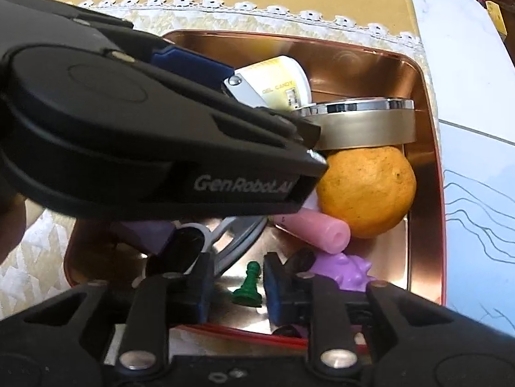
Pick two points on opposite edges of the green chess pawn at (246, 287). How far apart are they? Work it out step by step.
Physical span ≈ 2.4 cm
Endpoints: (246, 264), (246, 307)
Span in the image = 307 - 264 = 43 px
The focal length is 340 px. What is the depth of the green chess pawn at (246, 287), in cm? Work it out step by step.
Distance = focal length * physical span / span in the image = 340 * 2.4 / 43 = 19.0 cm
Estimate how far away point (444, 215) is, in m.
0.142
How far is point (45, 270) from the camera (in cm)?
20.4
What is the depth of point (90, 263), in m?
0.165
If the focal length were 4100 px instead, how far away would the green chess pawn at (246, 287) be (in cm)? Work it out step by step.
Distance = focal length * physical span / span in the image = 4100 * 2.4 / 43 = 228.8 cm
